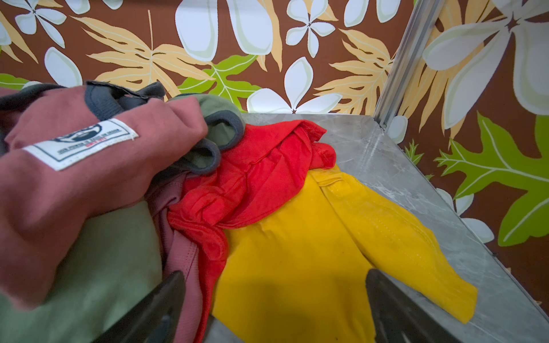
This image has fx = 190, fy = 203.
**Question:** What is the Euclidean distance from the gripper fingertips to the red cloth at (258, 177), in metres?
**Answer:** 0.140 metres.

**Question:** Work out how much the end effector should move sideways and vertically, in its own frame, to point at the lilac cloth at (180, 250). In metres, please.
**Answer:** Left 0.072 metres and down 0.033 metres.

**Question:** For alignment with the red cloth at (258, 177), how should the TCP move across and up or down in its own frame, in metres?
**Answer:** Left 0.016 metres and down 0.021 metres.

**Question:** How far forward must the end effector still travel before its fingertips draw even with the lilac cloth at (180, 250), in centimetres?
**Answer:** 4.8 centimetres.

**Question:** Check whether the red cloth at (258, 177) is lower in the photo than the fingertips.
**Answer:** No.

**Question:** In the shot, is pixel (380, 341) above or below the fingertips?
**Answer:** Below.

